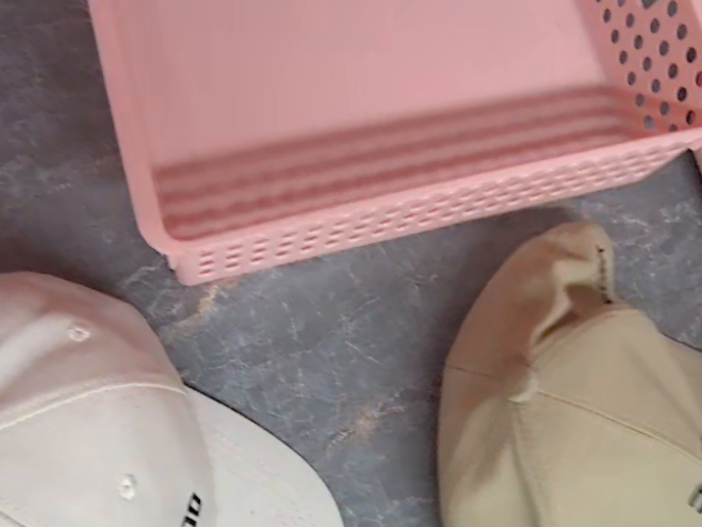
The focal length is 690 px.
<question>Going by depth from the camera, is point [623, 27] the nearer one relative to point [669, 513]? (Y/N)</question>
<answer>N.</answer>
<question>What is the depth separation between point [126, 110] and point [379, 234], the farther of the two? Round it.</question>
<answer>8 cm.</answer>
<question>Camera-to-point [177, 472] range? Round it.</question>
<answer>29 cm.</answer>
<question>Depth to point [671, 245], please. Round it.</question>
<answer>47 cm.</answer>
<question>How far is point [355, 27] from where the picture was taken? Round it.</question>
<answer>47 cm.</answer>
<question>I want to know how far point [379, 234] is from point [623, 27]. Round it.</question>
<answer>21 cm.</answer>
